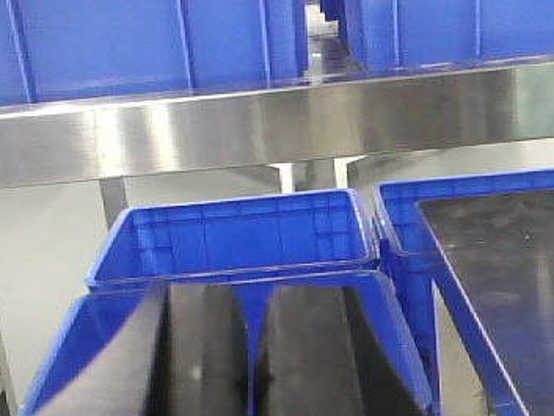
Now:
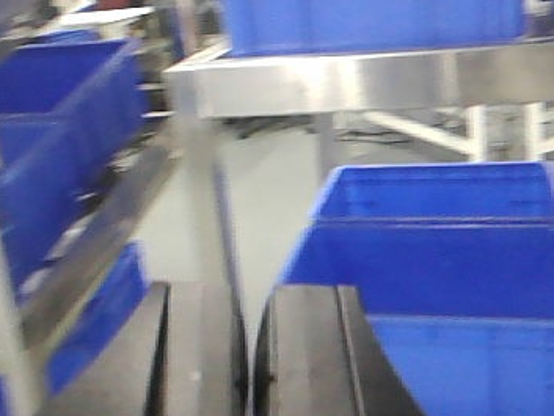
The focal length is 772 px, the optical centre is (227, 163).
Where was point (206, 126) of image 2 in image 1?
out of view
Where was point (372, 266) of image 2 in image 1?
hidden
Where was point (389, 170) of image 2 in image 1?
[183, 210]
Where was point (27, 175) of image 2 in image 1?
out of view
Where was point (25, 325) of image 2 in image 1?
out of view
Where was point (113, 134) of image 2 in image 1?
out of view
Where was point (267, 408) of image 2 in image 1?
on the gripper
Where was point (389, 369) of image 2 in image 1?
on the gripper
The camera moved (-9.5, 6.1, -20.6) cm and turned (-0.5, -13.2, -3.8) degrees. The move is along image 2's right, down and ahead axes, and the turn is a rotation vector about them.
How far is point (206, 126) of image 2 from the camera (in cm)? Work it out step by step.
Same point in image 1: out of view, so can't triangulate
Depth by eye ≈ 88.4 cm
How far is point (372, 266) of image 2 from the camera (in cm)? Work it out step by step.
Same point in image 1: hidden, so can't triangulate
Depth by eye ≈ 127.7 cm
